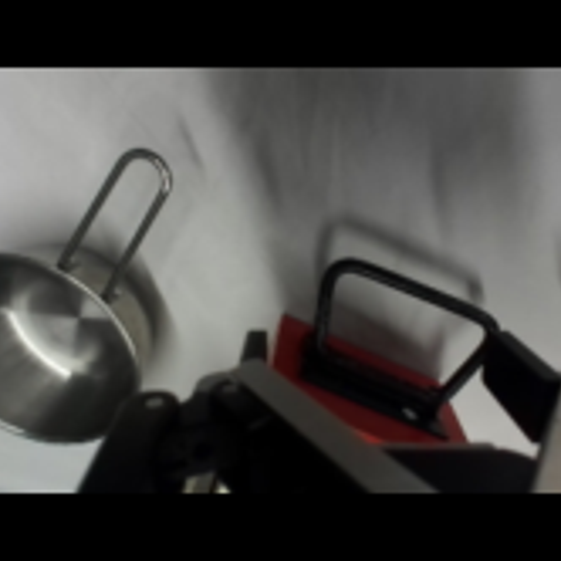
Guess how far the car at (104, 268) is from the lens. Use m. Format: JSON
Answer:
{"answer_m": null}
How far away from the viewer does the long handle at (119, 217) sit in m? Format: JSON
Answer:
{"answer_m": 0.258}
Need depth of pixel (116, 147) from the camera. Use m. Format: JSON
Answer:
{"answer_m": 0.243}
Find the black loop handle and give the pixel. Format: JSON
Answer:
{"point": [407, 326]}
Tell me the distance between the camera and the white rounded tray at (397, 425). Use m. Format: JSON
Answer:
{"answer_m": null}
